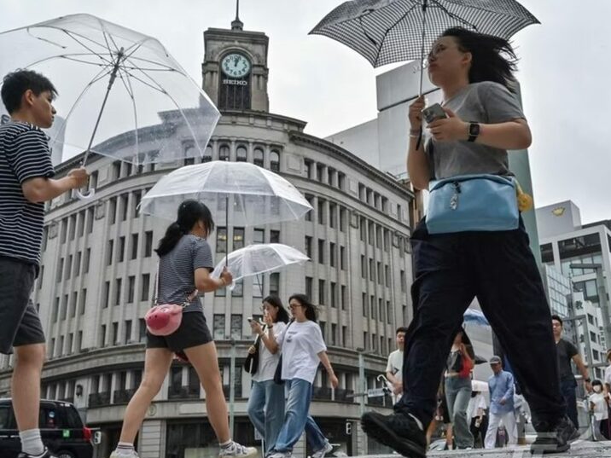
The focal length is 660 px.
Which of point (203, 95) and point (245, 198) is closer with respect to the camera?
point (203, 95)

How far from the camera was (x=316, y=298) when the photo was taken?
4507 cm

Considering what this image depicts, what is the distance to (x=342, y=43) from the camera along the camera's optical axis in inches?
229

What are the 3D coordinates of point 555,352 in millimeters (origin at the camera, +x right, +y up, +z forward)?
(1043, -515, 2713)

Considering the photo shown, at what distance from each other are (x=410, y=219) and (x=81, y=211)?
26.9 m

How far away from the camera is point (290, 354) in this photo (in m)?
6.22

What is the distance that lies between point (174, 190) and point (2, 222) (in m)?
5.20

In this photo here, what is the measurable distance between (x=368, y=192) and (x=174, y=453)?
2504cm

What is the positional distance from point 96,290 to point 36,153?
142ft

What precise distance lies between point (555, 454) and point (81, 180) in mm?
2652

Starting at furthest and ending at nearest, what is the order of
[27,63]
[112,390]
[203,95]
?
[112,390], [203,95], [27,63]

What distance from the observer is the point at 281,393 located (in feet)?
22.0

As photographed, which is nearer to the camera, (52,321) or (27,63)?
(27,63)

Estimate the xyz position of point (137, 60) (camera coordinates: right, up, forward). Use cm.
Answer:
(-154, 155, 612)

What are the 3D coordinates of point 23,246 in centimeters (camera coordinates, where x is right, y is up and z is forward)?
(-136, -8, 324)

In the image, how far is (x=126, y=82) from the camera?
6.22 meters

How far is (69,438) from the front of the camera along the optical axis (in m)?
14.0

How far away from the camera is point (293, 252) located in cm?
1157

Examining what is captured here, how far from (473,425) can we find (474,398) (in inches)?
33.1

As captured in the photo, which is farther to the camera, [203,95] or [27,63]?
[203,95]

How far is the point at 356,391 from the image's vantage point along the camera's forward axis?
147 ft

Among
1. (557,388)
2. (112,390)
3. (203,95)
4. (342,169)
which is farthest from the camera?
(342,169)

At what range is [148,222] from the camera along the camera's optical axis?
44991 millimetres
